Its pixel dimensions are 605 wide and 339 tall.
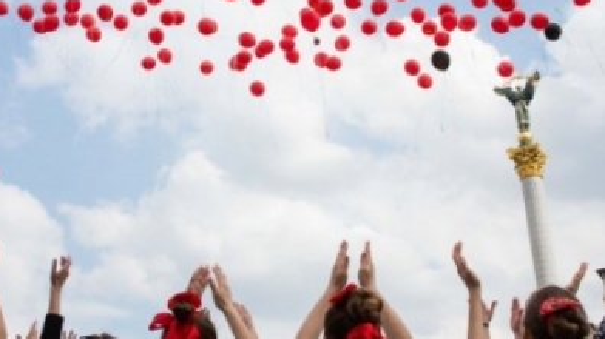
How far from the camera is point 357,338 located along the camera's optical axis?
4.16 meters

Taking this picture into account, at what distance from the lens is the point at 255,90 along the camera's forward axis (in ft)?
35.9

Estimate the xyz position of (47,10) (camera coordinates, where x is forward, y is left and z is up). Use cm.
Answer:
(1052, 265, 166)

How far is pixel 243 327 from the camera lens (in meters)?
4.84

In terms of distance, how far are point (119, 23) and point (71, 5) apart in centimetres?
53

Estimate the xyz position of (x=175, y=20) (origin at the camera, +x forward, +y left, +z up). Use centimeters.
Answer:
(1087, 138, 162)

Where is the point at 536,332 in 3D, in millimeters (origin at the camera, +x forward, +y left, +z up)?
(4237, -1004, -700)

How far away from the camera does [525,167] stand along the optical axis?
98.9ft

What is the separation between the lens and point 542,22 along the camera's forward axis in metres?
10.4

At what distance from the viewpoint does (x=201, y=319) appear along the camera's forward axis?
4537 millimetres

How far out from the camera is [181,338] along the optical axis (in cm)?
440

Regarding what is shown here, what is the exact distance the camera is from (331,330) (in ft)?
14.1

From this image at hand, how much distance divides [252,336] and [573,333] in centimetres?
157

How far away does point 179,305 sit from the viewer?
4.51m
